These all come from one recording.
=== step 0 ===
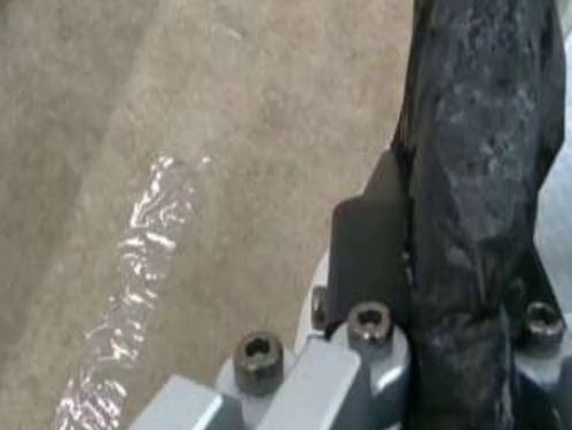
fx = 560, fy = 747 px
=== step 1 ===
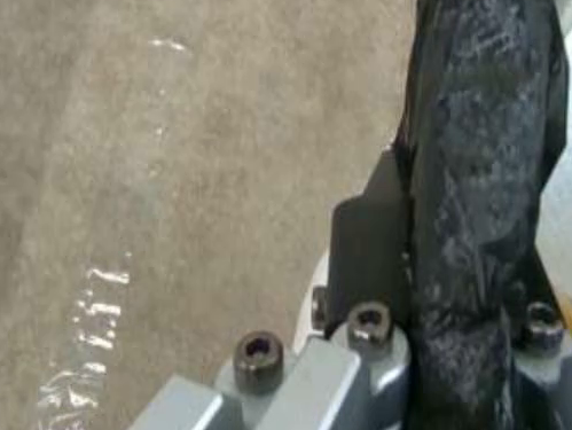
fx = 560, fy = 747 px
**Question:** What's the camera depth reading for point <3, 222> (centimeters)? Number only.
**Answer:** 54.5

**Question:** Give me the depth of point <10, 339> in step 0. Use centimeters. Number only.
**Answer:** 50.5

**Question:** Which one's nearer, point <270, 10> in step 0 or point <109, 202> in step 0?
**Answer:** point <109, 202> in step 0

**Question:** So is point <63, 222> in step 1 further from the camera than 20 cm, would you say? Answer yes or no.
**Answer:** yes

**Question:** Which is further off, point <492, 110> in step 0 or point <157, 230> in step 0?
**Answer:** point <157, 230> in step 0

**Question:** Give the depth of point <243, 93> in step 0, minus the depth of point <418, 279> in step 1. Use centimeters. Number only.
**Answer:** 50.7

